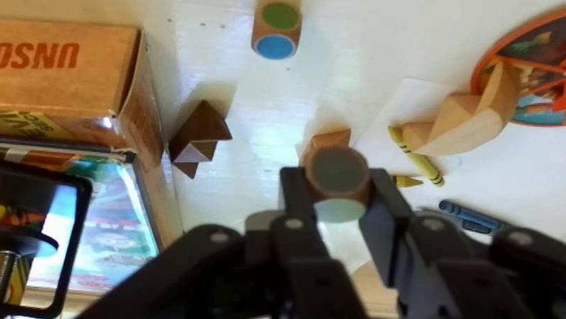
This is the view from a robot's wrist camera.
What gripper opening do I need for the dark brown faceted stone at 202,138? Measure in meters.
I'd say 0.027 m.
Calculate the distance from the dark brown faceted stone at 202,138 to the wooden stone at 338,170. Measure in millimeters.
My estimate is 151 mm.
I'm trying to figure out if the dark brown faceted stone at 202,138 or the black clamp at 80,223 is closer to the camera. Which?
The black clamp is closest.
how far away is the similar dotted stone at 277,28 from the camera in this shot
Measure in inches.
8.7 in or so.
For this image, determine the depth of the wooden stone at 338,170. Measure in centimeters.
Looks like 15.9 cm.
